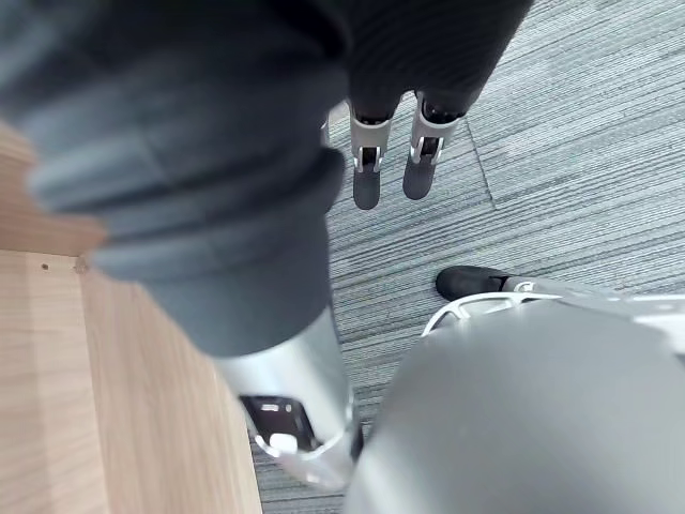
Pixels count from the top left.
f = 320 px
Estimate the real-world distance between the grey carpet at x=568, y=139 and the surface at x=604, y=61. ~13.4 cm.
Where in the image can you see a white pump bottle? White pump bottle not found.
